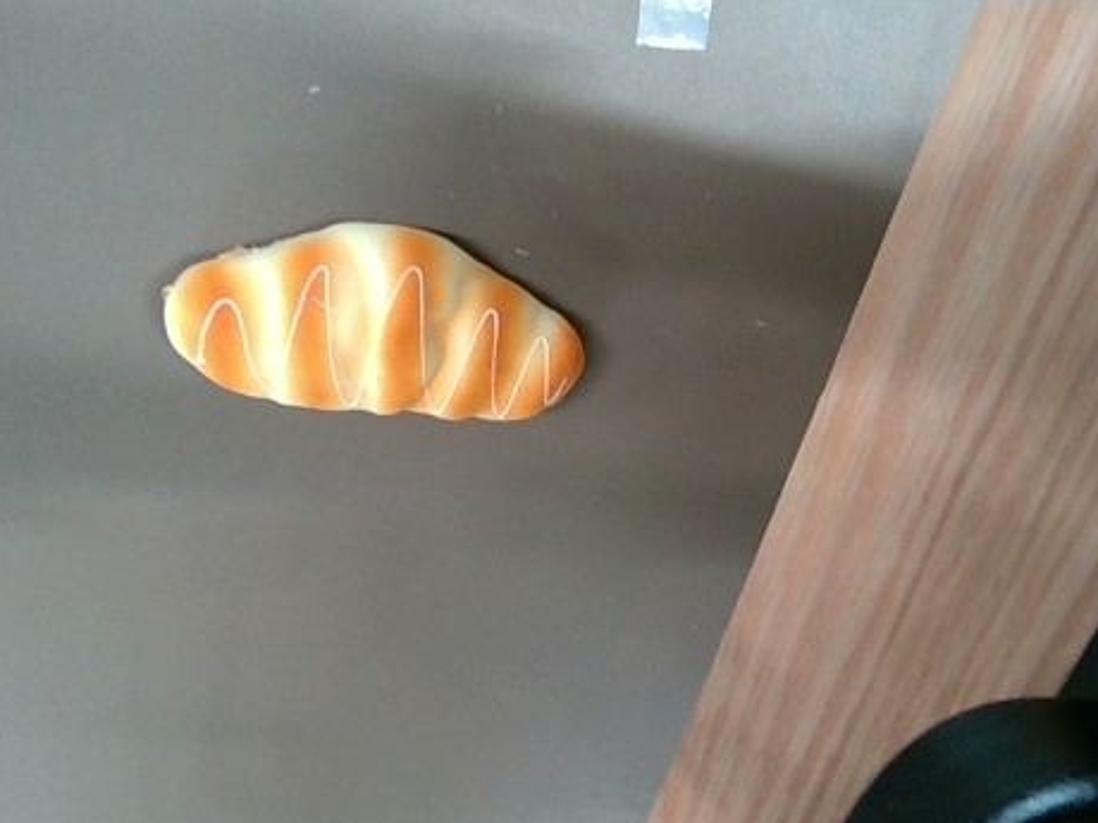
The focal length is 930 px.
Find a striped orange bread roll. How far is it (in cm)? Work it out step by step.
Pixel: (347, 316)
Edges: (165, 302), (576, 334)
Size in the image = √((576 − 165)² + (334 − 302)²) = 412 px
Physical size ≈ 13.2 cm
Distance from the camera = focal length × physical size ÷ size in the image = 930 × 13.2 ÷ 412 = 29.8 cm
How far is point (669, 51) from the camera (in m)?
0.302
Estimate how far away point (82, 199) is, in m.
0.284
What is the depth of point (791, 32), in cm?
30.7
